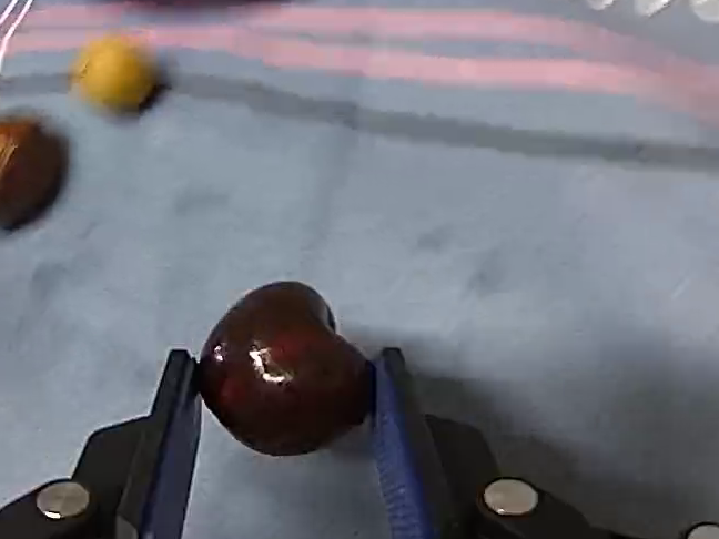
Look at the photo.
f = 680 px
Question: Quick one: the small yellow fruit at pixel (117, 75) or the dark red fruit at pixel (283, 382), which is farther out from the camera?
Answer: the small yellow fruit

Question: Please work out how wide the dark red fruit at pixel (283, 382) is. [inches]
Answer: 1.0in

